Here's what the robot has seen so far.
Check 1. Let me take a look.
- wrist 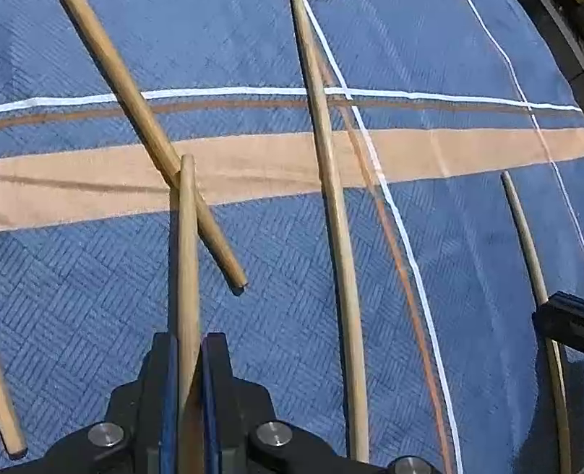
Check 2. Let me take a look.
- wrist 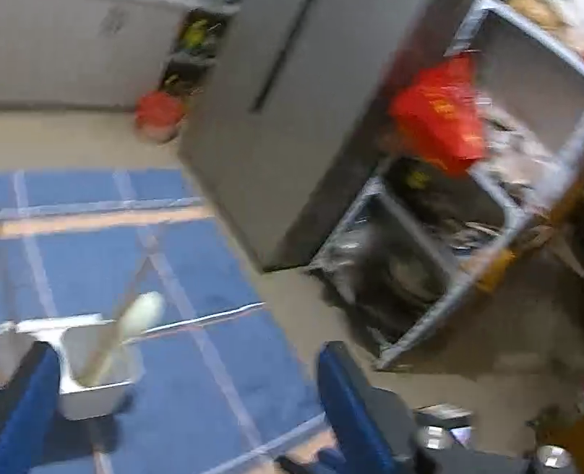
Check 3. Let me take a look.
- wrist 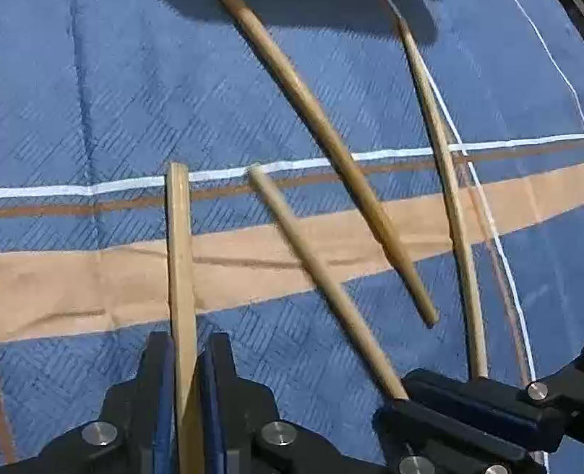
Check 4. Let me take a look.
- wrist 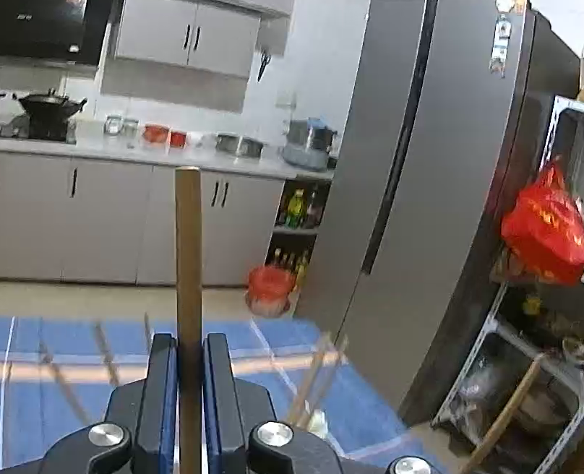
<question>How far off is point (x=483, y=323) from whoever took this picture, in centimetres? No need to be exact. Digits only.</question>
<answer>176</answer>
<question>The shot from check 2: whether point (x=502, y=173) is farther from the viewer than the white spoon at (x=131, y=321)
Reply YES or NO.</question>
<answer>YES</answer>
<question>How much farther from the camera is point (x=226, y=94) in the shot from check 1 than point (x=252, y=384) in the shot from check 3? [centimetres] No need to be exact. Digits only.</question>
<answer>6</answer>
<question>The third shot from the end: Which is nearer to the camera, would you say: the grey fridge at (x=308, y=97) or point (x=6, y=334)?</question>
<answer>point (x=6, y=334)</answer>
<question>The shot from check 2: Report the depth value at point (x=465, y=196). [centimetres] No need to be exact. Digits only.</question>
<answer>183</answer>
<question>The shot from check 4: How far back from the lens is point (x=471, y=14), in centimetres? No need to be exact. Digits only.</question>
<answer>146</answer>
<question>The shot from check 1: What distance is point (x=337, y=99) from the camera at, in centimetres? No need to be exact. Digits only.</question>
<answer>19</answer>
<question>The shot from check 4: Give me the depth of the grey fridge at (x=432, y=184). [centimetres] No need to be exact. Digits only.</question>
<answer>168</answer>
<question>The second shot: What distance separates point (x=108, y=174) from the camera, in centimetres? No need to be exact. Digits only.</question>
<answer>72</answer>
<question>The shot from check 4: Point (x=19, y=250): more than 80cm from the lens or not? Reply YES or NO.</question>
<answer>YES</answer>
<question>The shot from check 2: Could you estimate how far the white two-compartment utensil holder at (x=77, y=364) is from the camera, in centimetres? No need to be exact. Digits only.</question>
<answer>39</answer>
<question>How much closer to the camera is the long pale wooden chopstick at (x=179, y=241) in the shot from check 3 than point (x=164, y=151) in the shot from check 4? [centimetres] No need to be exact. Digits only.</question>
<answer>220</answer>
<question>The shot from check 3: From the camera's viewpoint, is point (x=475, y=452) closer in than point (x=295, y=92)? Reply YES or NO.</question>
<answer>YES</answer>
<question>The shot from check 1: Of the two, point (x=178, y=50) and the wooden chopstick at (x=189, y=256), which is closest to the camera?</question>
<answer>wooden chopstick at (x=189, y=256)</answer>
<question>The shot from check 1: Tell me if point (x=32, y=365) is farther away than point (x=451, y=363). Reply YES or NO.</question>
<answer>NO</answer>
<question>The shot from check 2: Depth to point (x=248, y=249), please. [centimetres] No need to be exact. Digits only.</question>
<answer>205</answer>
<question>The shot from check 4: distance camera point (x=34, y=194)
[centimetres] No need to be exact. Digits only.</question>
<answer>187</answer>
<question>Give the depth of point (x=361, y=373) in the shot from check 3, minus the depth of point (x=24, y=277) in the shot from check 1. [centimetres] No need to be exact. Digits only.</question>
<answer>3</answer>
